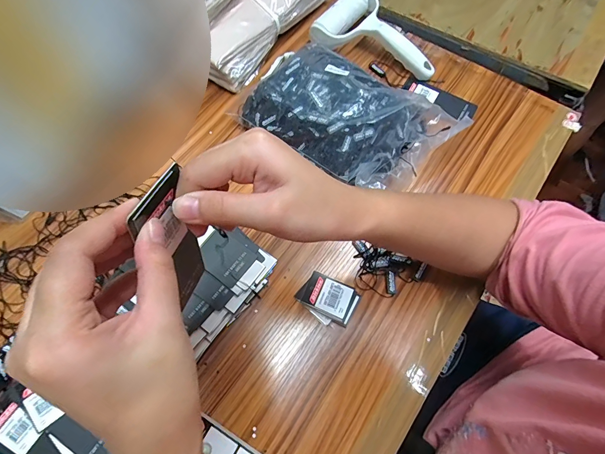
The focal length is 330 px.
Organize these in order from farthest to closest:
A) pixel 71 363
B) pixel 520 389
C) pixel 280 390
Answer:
pixel 280 390 → pixel 520 389 → pixel 71 363

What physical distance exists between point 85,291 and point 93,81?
41.4 centimetres

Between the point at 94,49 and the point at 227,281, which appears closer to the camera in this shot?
the point at 227,281

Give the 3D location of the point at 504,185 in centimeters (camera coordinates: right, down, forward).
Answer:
(26.5, -5.4, 42.9)

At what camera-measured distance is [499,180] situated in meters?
0.433

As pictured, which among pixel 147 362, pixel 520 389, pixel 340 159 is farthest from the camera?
pixel 340 159

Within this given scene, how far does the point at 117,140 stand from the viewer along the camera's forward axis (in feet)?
1.556

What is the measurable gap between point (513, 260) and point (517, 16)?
475 mm

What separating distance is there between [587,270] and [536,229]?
0.178 ft

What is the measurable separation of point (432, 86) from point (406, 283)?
0.308m

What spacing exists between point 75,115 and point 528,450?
585 mm

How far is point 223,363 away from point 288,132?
0.284m

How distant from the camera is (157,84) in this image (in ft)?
1.564

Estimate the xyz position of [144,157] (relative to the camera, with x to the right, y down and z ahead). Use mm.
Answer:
(-240, -106, 501)

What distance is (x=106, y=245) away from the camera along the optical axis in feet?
0.476

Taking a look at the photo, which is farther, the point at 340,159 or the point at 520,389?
the point at 340,159

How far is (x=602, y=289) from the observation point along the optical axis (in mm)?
216

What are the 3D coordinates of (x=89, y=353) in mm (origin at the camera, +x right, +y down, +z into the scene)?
(-84, 50, 129)

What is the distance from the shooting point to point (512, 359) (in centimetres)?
41.1

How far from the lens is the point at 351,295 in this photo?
356 millimetres

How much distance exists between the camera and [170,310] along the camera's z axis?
0.159 meters

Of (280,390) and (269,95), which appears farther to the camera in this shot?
(269,95)

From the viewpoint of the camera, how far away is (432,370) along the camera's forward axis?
341 mm
